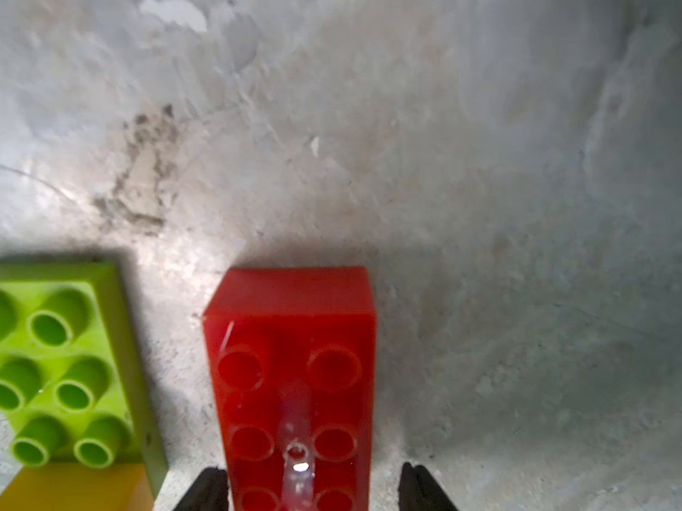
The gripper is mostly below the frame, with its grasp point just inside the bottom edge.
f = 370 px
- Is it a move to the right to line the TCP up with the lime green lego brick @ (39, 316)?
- No.
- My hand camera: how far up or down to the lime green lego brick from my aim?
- 4.8 cm up.
